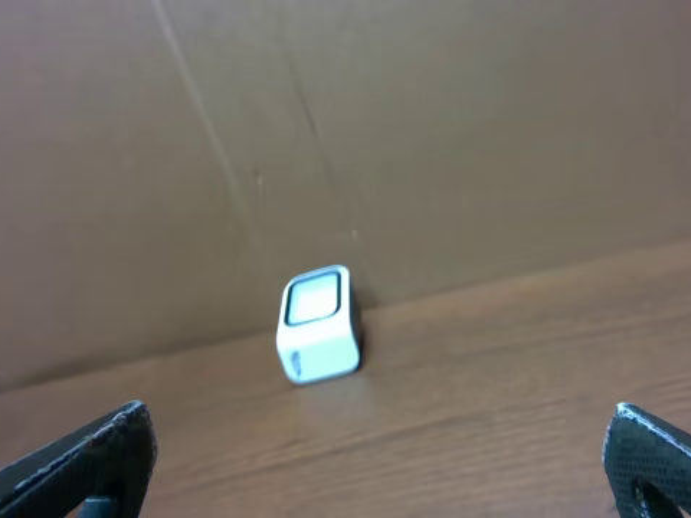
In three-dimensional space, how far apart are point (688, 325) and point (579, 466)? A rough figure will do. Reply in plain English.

Somewhere around 19 cm.

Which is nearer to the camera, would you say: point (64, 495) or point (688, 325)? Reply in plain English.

Point (64, 495) is closer.

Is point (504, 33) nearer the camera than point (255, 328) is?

yep

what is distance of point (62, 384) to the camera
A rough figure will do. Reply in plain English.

Depth: 84 cm.

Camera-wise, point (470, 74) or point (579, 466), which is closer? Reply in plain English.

Point (579, 466) is nearer the lens.

